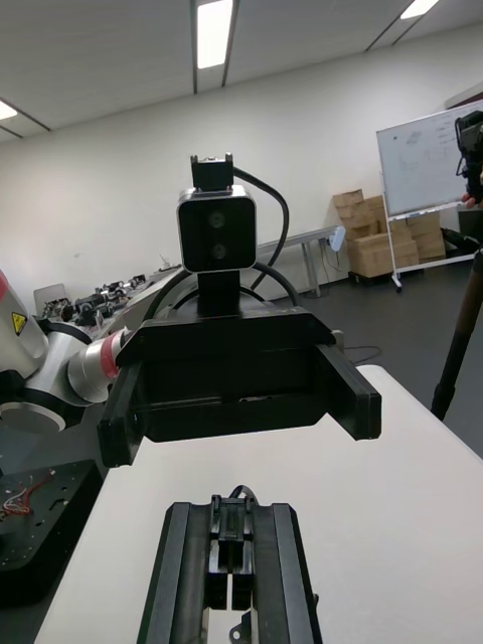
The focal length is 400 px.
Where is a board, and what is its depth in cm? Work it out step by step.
Pixel: (420, 164)
Edges: (425, 116), (446, 204)
Size in pixels = sqrt((446 - 425)**2 + (204 - 116)**2) = 90 px
Physical size ~ 85.7 cm
Distance = focal length * physical size / size in pixels = 400 * 85.7 / 90 = 380.9 cm
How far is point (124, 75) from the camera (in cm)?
360.0
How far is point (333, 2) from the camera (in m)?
3.205
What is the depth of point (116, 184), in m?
4.517
